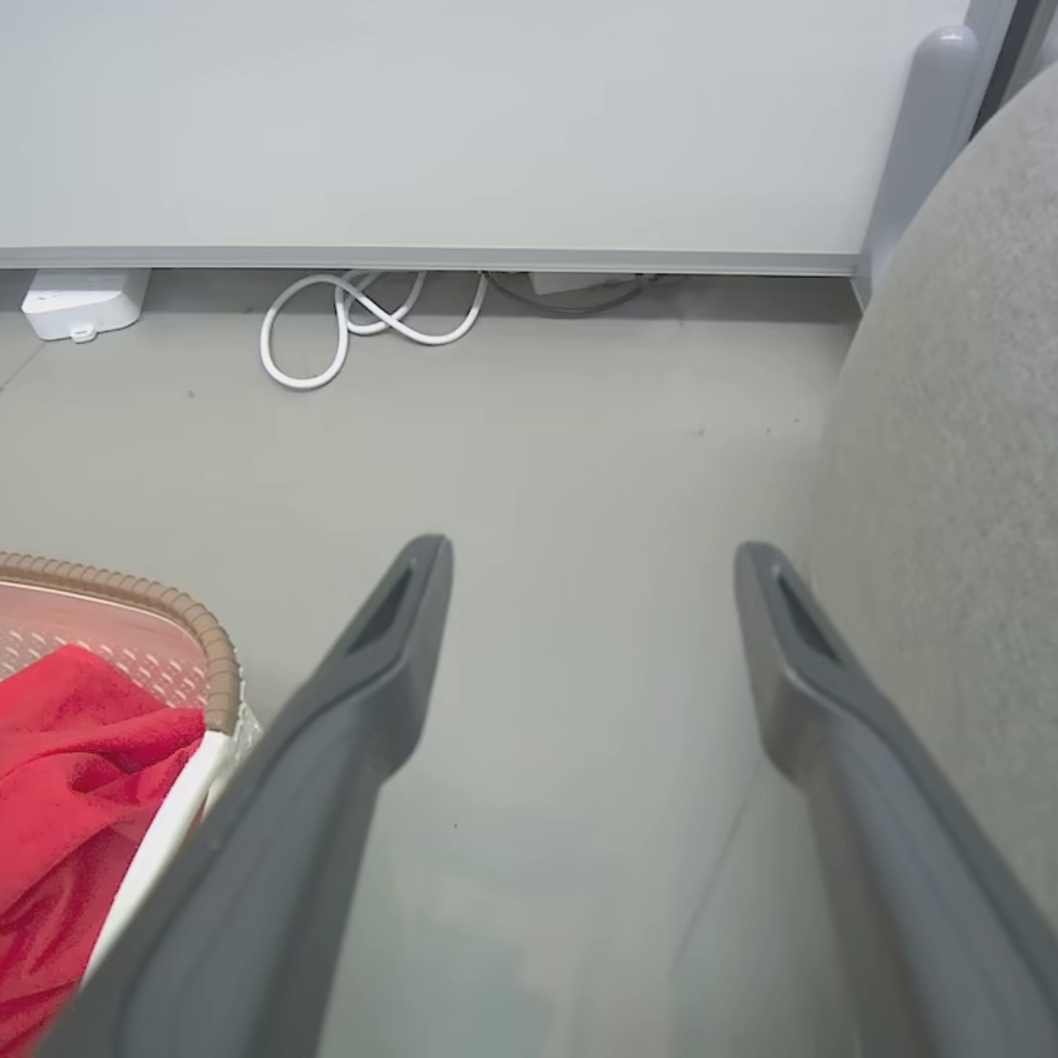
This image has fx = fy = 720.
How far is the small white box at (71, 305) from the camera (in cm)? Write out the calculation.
True size ≈ 10.5 cm
Endpoints: (21, 305), (141, 305)
Size in pixels = 141 − 21 = 120 px
Distance = focal length × true size ÷ size in pixels = 720 × 10.5 ÷ 120 = 63.0 cm
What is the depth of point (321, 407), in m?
0.596
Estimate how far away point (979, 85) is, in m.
0.477
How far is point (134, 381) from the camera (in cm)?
62.2
